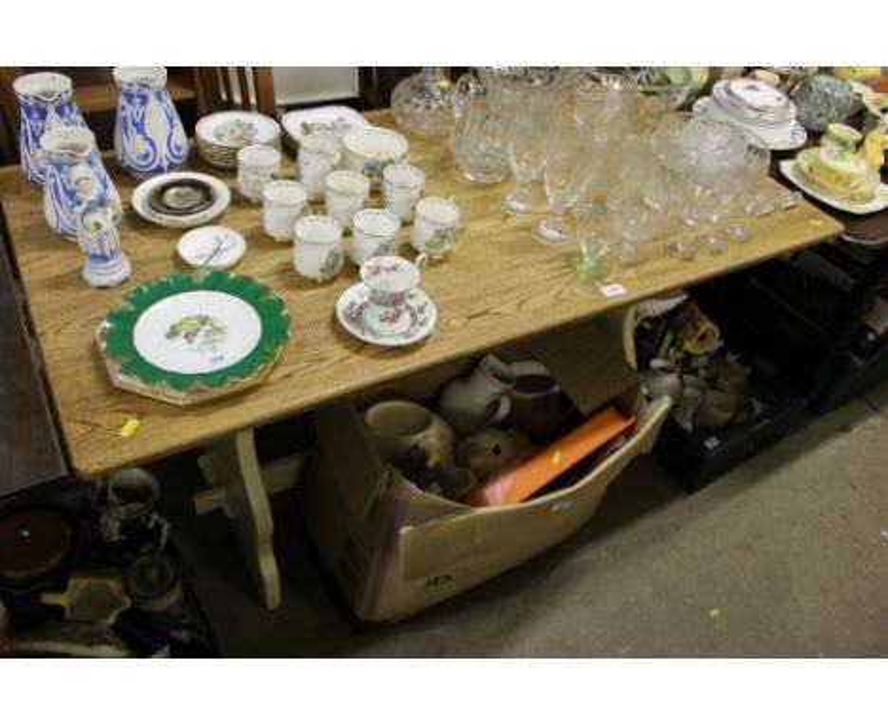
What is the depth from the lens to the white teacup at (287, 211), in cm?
115.8
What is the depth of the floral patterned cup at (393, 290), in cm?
105.2
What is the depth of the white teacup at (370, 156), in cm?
133.0
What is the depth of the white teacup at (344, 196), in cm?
119.0
